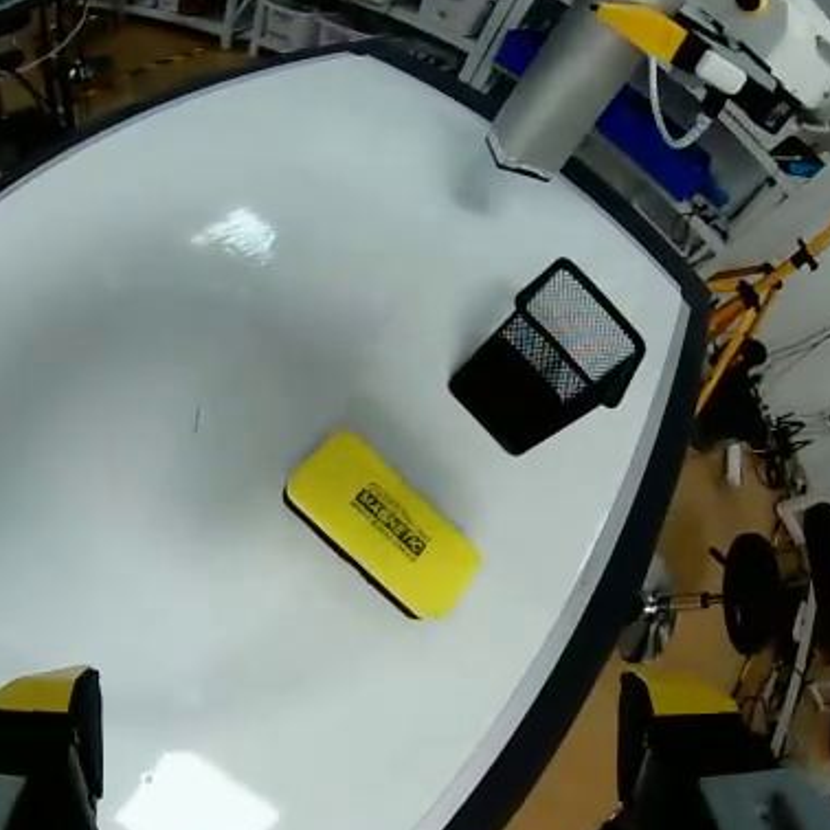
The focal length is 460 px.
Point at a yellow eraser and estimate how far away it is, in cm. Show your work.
Position in the image: (345, 490)
Endpoints: (310, 458), (458, 598)
Size in the image = √((458 − 310)² + (598 − 458)²) = 204 px
Real size ≈ 11.0 cm
Distance = focal length × real size ÷ size in the image = 460 × 11.0 ÷ 204 = 24.8 cm
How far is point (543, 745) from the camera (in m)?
0.257
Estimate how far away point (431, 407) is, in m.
0.302
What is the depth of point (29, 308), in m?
0.246
